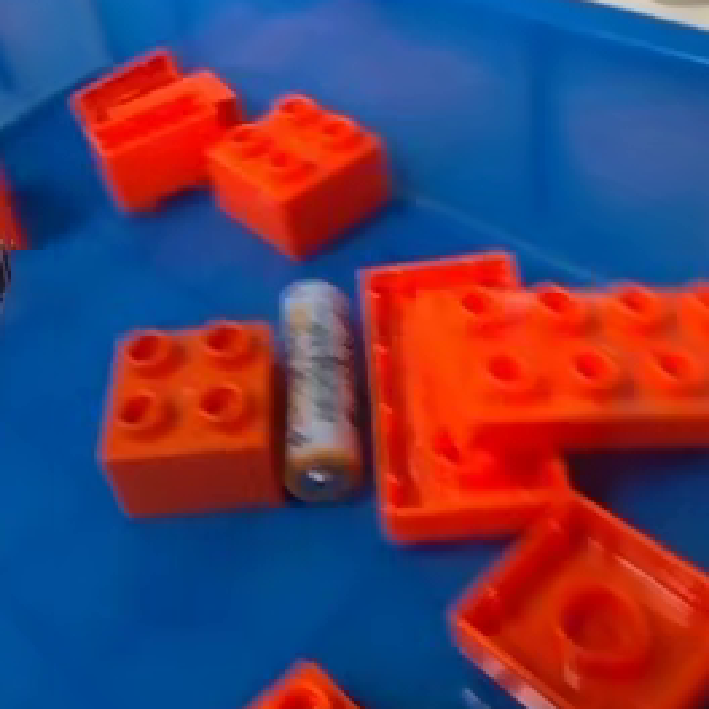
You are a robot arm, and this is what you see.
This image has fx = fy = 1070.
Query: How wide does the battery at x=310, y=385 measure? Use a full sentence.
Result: Edge to edge, the battery at x=310, y=385 spans 1.3 cm.
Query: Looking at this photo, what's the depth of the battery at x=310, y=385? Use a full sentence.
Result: The battery at x=310, y=385 lies at roughly 20.2 cm from the camera.
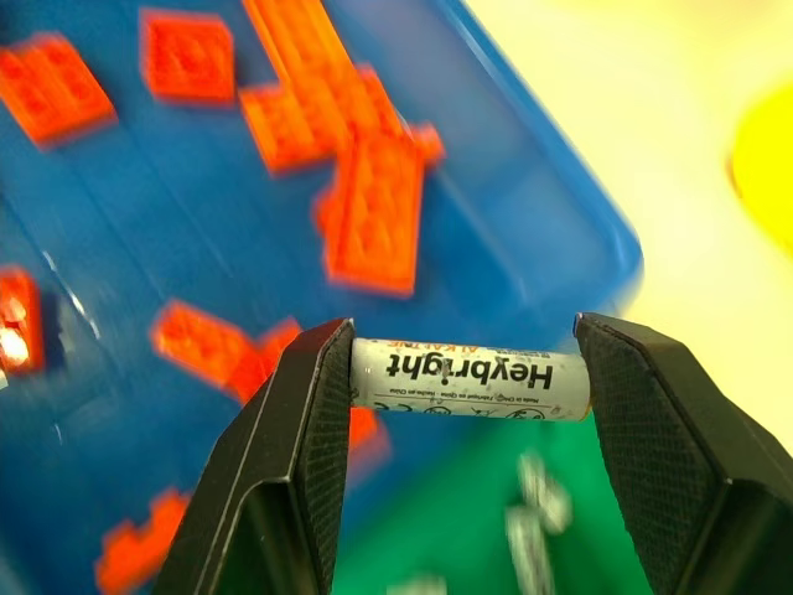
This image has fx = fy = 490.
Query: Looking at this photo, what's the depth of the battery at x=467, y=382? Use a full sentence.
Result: The battery at x=467, y=382 lies at roughly 9.4 cm from the camera.
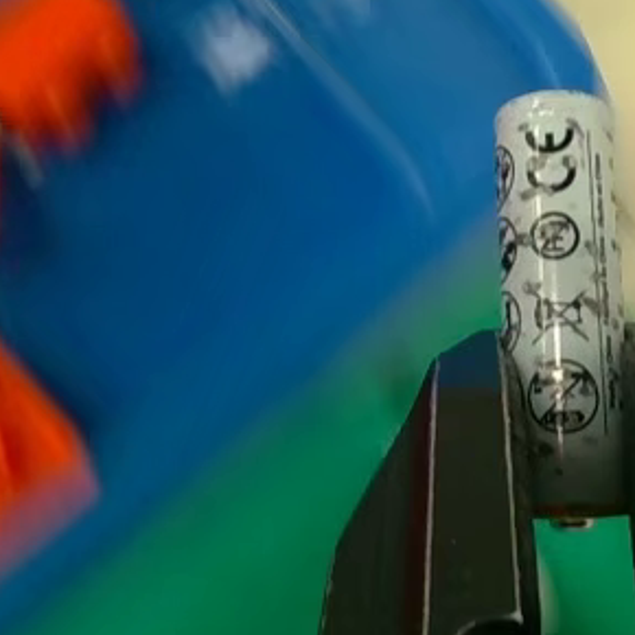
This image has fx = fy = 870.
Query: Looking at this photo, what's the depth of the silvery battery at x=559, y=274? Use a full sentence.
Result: The silvery battery at x=559, y=274 lies at roughly 9.3 cm from the camera.
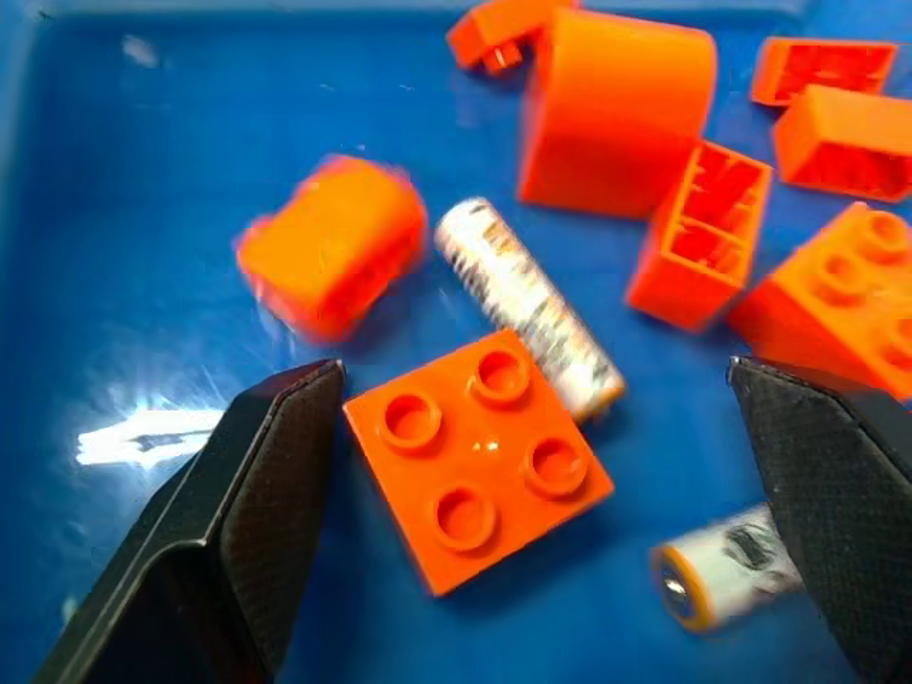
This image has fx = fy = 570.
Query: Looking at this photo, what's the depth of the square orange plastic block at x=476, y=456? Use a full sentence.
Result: The square orange plastic block at x=476, y=456 lies at roughly 8.7 cm from the camera.
